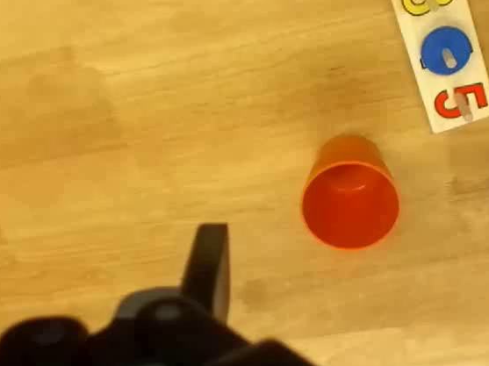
Which is narrower in reality: the orange-red cup or the blue disc? The blue disc.
To bring the blue disc over to the orange-red cup, does the robot need to move it down or up in the image? Down.
Toward which side of the frame must the blue disc be moved to get to the orange-red cup? Say left or right. Left.
